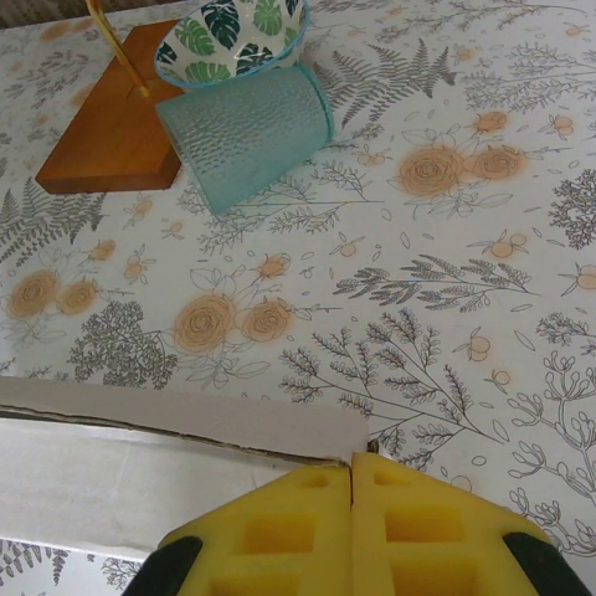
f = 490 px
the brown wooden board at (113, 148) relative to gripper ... 18.4 cm to the left / 1.7 cm up / 33.1 cm forward
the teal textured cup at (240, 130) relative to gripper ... 6.2 cm to the left / 4.0 cm up / 23.6 cm forward
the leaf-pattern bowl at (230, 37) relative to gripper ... 9.5 cm to the left / 9.9 cm up / 39.1 cm forward
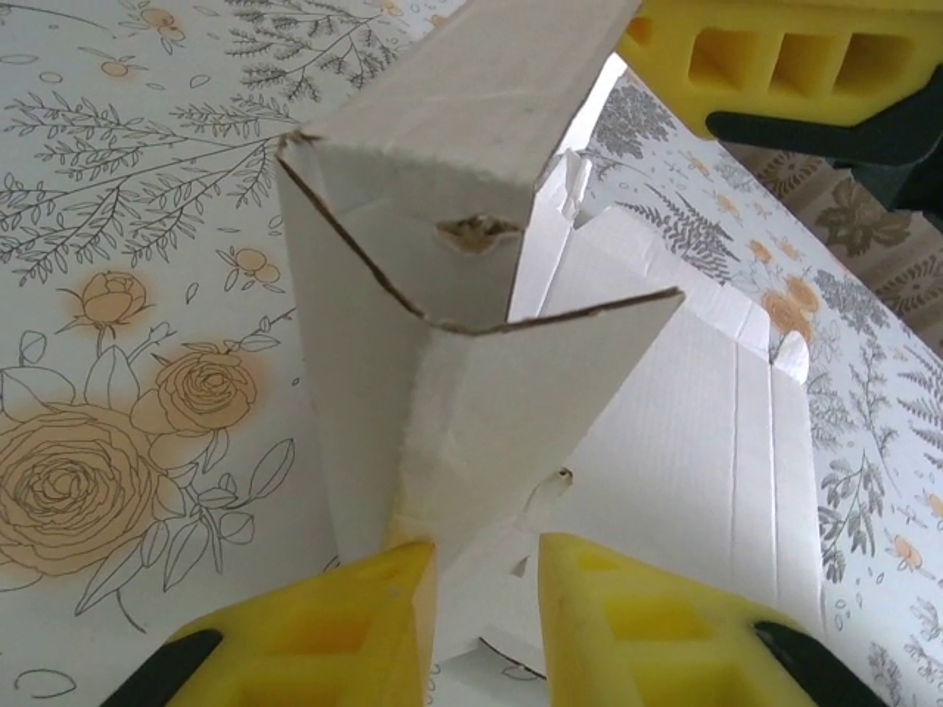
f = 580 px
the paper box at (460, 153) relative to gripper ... 0.3 cm to the left / 6.5 cm up / 1.1 cm back
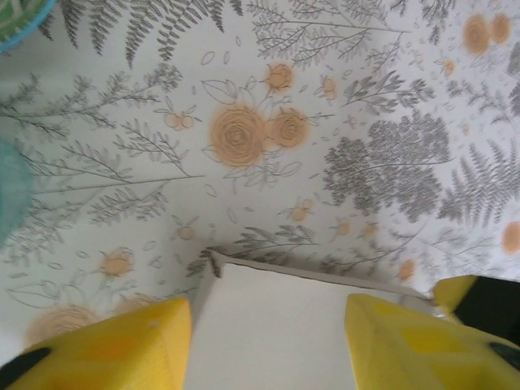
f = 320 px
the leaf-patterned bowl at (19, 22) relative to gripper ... 10.8 cm to the left / 8.0 cm up / 8.6 cm forward
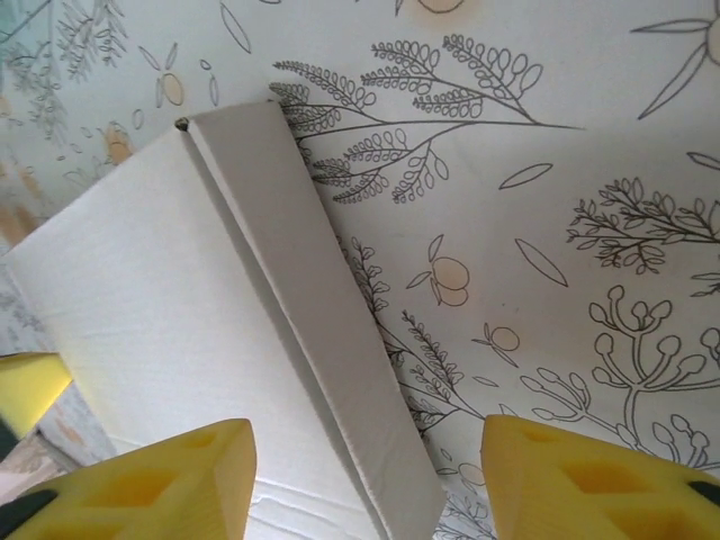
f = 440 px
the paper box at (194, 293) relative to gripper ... 4.6 cm to the left / 1.7 cm up / 3.3 cm forward
